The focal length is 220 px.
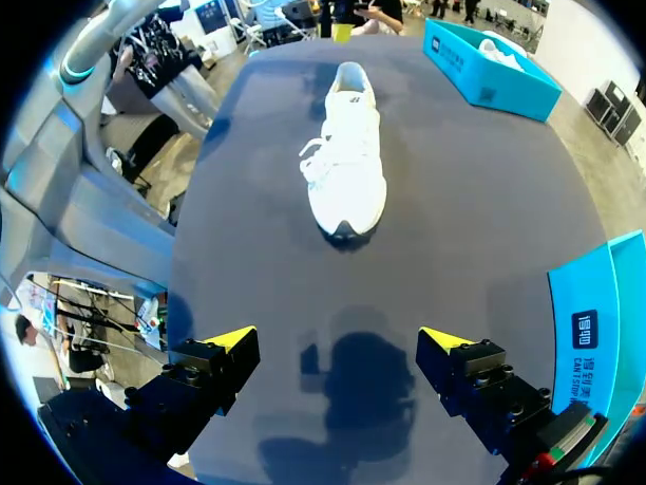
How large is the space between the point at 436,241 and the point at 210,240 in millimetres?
347

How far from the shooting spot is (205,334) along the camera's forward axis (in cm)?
28.2

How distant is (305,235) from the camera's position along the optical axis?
0.310 meters

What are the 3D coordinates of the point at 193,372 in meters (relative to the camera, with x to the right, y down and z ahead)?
(-0.050, 0.048, 0.063)

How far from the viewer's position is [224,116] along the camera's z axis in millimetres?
474

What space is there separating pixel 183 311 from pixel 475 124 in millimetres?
663

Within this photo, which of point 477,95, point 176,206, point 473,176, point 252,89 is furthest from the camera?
point 176,206

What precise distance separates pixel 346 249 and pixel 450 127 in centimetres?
32.8

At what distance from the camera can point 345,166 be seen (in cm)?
24.7

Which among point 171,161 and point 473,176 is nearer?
point 473,176

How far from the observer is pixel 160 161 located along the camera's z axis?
179.7 cm

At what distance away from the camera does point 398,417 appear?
0.660 ft

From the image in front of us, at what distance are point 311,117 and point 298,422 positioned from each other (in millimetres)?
520

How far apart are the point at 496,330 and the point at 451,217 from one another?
0.176m

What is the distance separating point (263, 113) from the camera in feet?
1.444

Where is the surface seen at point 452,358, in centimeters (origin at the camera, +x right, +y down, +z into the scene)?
(4.8, 4.3, 6.4)

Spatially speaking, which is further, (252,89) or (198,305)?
(252,89)

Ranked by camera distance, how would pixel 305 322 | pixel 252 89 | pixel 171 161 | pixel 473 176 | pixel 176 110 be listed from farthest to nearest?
pixel 171 161
pixel 176 110
pixel 252 89
pixel 473 176
pixel 305 322

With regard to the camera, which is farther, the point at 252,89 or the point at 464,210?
the point at 252,89

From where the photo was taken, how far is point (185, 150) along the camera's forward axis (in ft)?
5.634

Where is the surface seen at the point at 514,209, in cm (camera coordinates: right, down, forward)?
(31.7, -5.9, 26.6)

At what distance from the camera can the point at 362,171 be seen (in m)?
0.245

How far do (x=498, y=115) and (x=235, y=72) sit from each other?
180.5 cm
